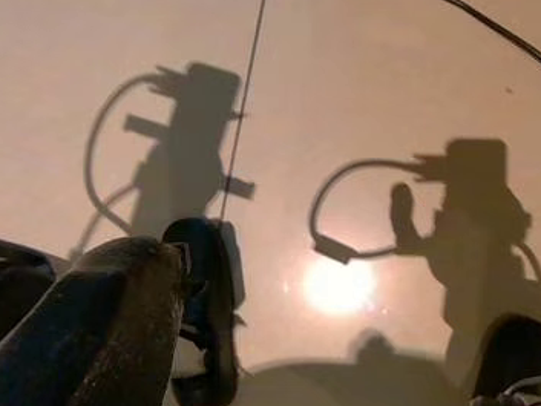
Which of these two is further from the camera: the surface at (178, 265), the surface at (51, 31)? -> surface at (51, 31)
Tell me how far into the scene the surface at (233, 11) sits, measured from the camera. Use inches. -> 25.0
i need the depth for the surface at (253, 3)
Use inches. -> 24.8
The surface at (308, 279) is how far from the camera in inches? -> 24.1
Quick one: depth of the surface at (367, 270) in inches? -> 23.7
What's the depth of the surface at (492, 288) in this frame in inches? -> 22.8
